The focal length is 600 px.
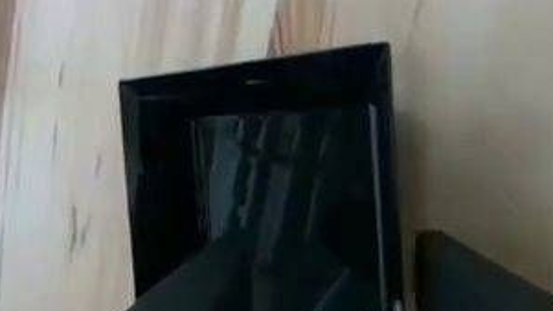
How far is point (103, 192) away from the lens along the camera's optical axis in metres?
0.154

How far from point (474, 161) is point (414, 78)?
0.019 m

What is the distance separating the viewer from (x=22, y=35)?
0.549ft

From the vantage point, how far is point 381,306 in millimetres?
104

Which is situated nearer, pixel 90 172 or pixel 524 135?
pixel 524 135

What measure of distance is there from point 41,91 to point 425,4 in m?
0.108

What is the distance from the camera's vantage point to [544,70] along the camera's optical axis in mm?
99

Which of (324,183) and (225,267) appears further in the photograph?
(324,183)

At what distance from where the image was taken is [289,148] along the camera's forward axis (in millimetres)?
109

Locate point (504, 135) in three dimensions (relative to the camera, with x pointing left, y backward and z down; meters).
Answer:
(-0.040, -0.103, -0.004)

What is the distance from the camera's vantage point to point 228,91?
111 millimetres

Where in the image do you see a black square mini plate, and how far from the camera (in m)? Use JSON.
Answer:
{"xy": [245, 219], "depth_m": 0.116}

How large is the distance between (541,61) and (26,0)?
0.134 meters

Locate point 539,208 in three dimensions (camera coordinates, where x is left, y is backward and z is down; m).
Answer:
(-0.045, -0.101, 0.009)

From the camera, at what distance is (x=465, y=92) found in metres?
0.106

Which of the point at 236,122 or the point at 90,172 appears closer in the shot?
the point at 236,122

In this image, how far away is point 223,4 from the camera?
132mm

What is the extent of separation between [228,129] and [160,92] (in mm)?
16
